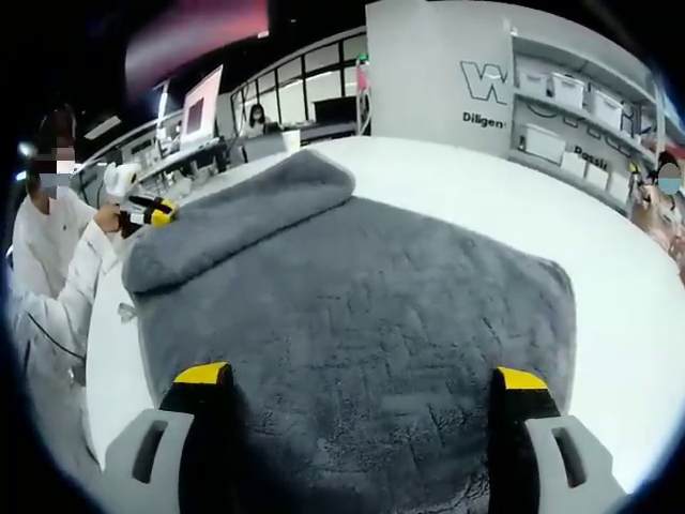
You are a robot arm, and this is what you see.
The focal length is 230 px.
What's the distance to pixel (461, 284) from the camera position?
Roughly 17.7 centimeters from the viewpoint.
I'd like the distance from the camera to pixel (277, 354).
That's 13.5 centimeters.
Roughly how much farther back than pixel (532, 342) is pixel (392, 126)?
229.9 centimeters farther.
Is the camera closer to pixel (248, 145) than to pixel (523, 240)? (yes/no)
No
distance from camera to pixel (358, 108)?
The camera is 229.3 centimeters from pixel (358, 108).
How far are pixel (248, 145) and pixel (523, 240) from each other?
~311.9 centimeters
